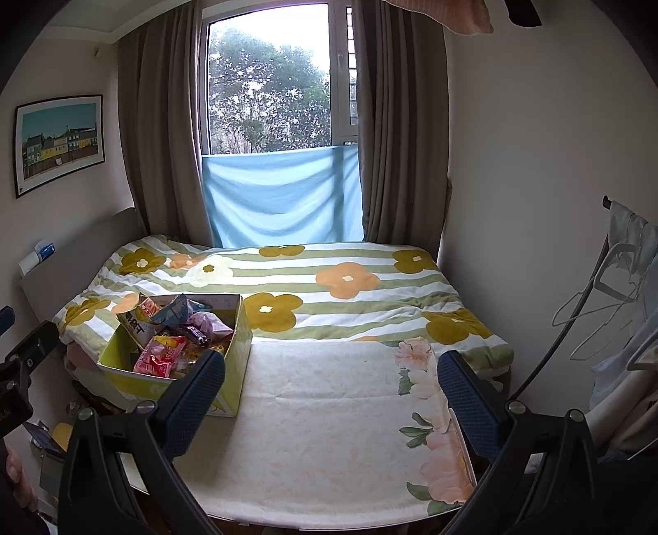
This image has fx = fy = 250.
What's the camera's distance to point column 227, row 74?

Roughly 120.3 cm from the viewpoint.

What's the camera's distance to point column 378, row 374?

Roughly 48.6 cm from the viewpoint.

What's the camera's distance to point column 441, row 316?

Roughly 82.3 cm from the viewpoint.

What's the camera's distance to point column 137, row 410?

Roughly 6.1 cm from the viewpoint.

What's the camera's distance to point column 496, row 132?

Roughly 78.8 cm from the viewpoint.

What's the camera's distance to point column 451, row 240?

Roughly 138.4 cm from the viewpoint.

